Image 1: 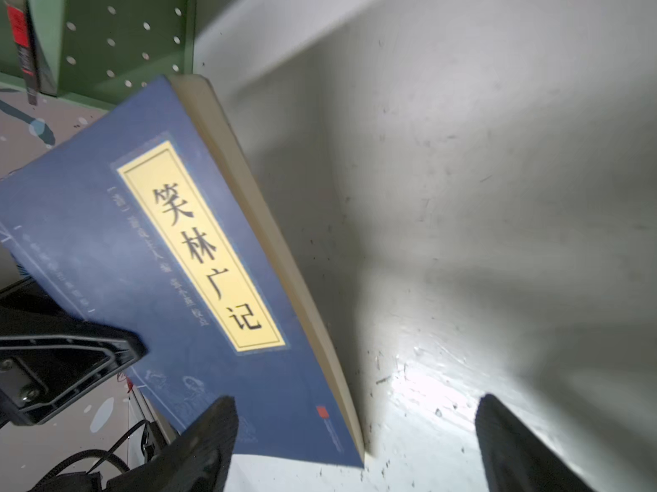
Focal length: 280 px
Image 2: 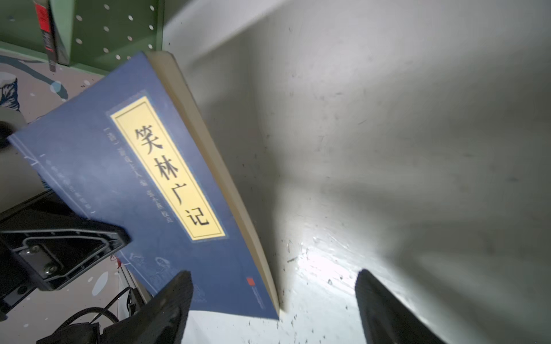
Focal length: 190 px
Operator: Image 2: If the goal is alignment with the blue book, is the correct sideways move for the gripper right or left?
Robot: left
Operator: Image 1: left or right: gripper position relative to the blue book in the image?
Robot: right
